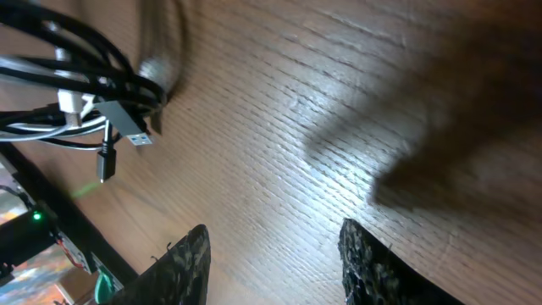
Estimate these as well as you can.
The 3D distance between the point at (465,152) and the point at (235,259) comes to 5.9 in.
From the viewpoint of this photo, the point at (465,152) is 3.0 in away.
The estimated depth of the point at (235,259) from the camera is 7.2 in.
Taking depth into account, the point at (526,53) and the point at (154,283) are 3.9 in apart.
The distance between the lens and the point at (154,283) is 2.5 in.
Along the camera's viewing axis, the point at (526,53) is 2.4 in out.
